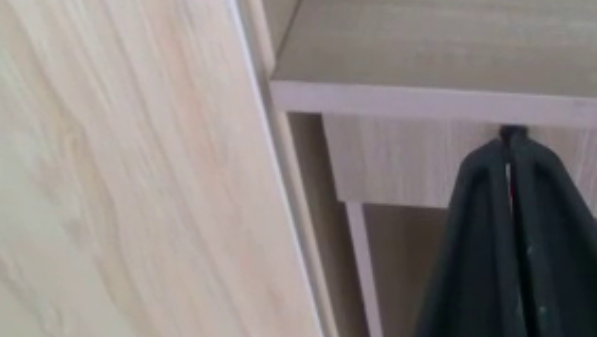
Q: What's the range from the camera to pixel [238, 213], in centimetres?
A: 54.1 cm
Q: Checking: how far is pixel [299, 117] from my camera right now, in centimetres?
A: 49.4 cm
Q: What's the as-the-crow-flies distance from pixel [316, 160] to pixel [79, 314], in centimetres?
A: 29.7 cm
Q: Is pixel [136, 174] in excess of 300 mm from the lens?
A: yes
